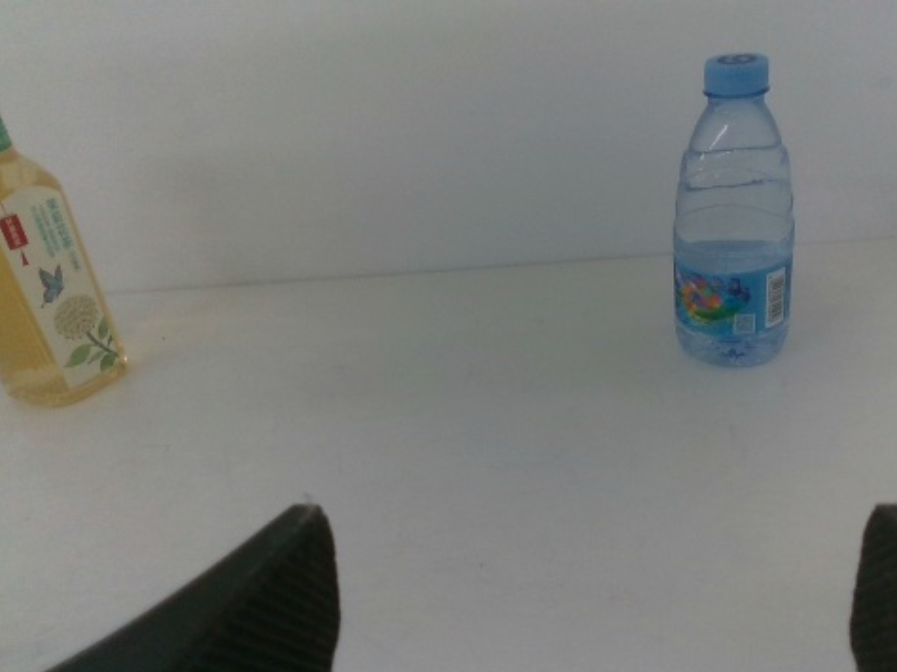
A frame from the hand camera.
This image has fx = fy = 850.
| gap fingertips the blue cap (centimetres) | 36.3 |
| gap fingertips the bottle seen at (733, 226) (centimetres) | 36.0 |
